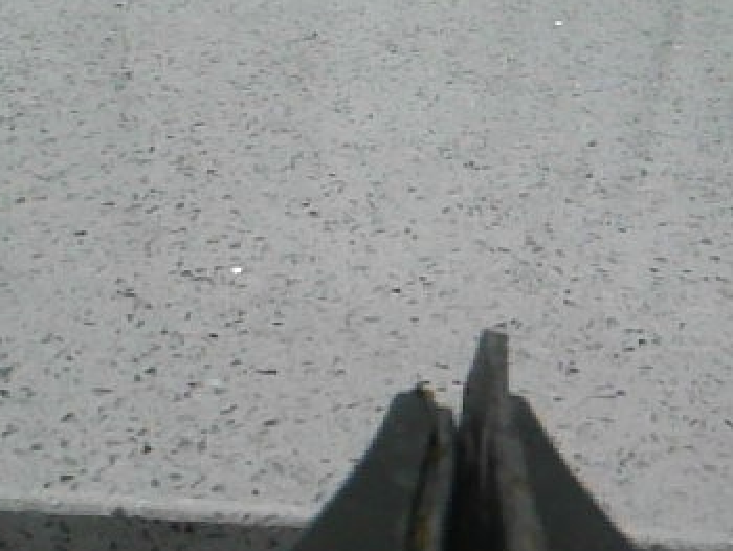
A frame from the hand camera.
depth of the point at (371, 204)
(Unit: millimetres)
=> Roughly 264 millimetres from the viewpoint.
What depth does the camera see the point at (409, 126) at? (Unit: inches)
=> Approximately 11.8 inches.
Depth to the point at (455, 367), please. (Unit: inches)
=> I'd estimate 8.4 inches.
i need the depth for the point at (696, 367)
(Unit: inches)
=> Roughly 8.4 inches.
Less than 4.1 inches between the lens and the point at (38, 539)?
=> No.
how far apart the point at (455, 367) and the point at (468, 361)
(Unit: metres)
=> Around 0.004 metres.
